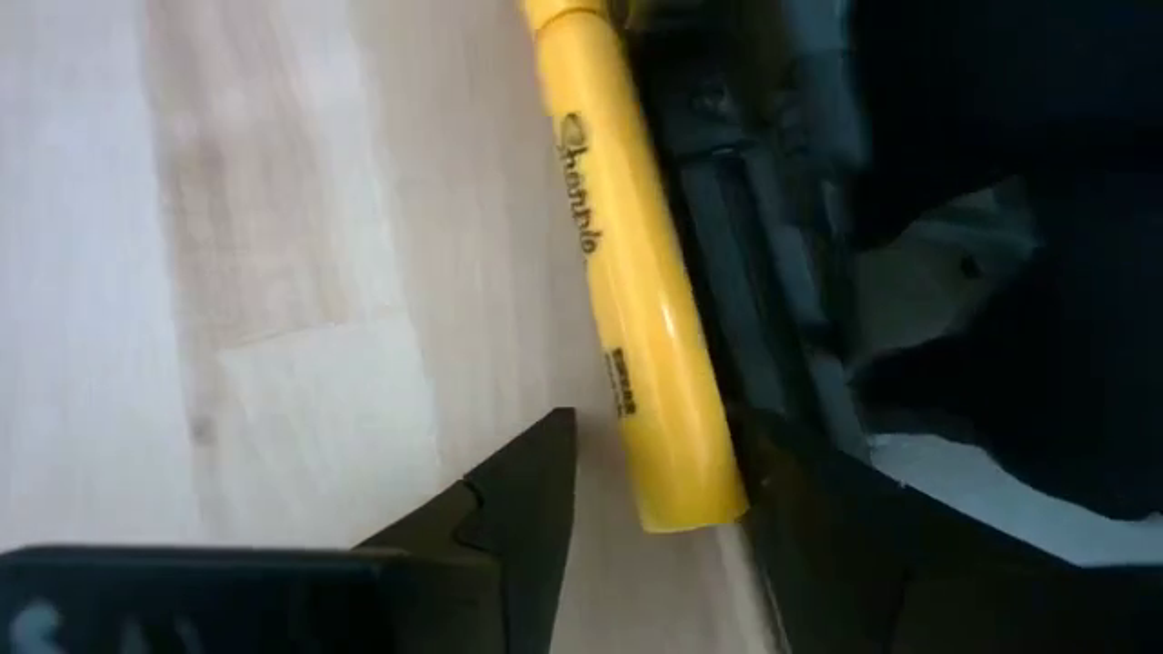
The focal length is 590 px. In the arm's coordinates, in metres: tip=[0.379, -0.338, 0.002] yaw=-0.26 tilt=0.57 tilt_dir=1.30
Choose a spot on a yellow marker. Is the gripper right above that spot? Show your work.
Yellow marker: pixel (635, 273)
Spot straight below the gripper: (640, 434)
Gap right in the picture ≈ -0.001 m
Gap up in the picture ≈ 0.029 m
Picture right, in the arm's axes = (cos(yaw), sin(yaw)) = (cos(-0.26), sin(-0.26)) = (0.966, -0.257)
Picture up, in the arm's axes = (-sin(yaw), cos(yaw)) = (0.257, 0.966)
Move = gap right × picture right + gap up × picture up = -0.001 × (0.966, -0.257) + 0.029 × (0.257, 0.966) = (0.006, 0.028) m
New position = tip + move = (0.379, -0.338) + (0.006, 0.028) = (0.385, -0.310) m
Length of the move = √(0.006² + 0.028²) = 0.029 m
Lined up (within 0.02 m)? 0.029 ≥ 0.02, so no
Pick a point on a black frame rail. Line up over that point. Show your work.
Black frame rail: pixel (764, 273)
Spot straight below the gripper: (640, 434)
Gap right in the picture ≈ 0.025 m
Gap up in the picture ≈ 0.031 m
Picture right, in the arm's axes = (cos(yaw), sin(yaw)) = (cos(-0.26), sin(-0.26)) = (0.966, -0.257)
Picture up, in the arm's axes = (-sin(yaw), cos(yaw)) = (0.257, 0.966)
Move = gap right × picture right + gap up × picture up = 0.025 × (0.966, -0.257) + 0.031 × (0.257, 0.966) = (0.032, 0.024) m
New position = tip + move = (0.379, -0.338) + (0.032, 0.024) = (0.411, -0.314) m
Length of the move = √(0.032² + 0.024²) = 0.040 m
Lined up already (within 0.02 m)? 0.040 ≥ 0.02, so no
